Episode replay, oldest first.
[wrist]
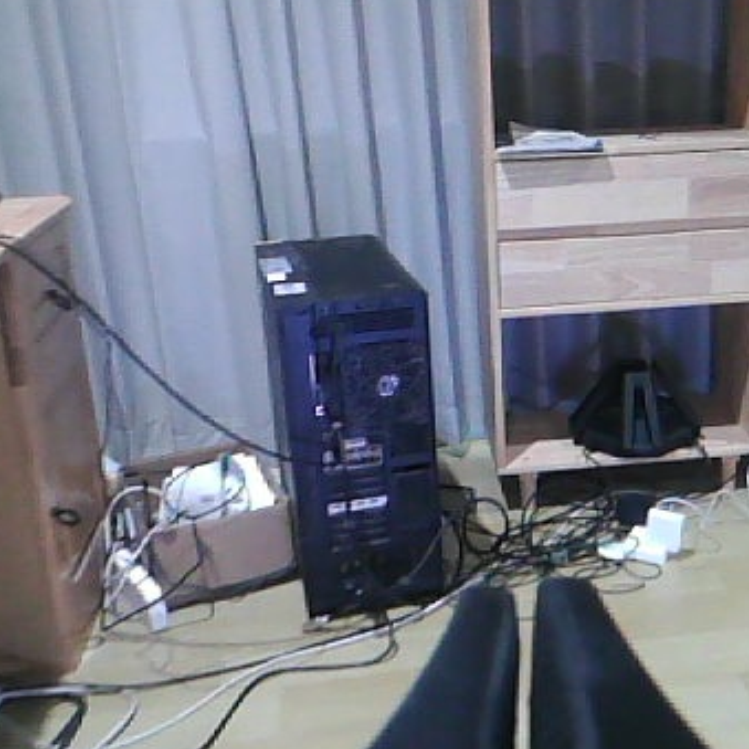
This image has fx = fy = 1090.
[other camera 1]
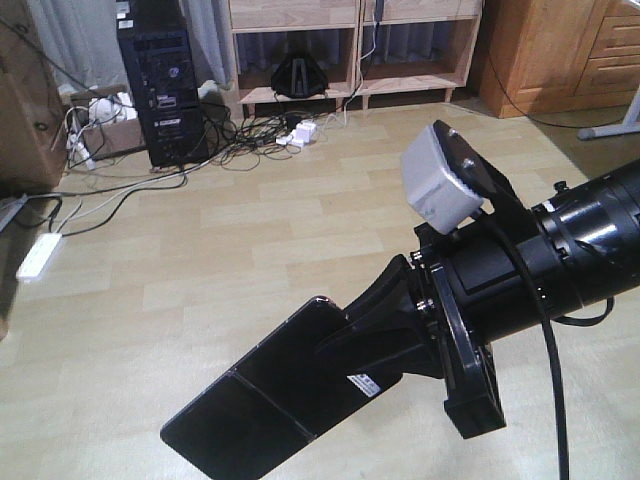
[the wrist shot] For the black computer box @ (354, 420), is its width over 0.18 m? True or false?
True
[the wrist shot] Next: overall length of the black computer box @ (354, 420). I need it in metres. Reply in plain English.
Best guess, 0.74 m.
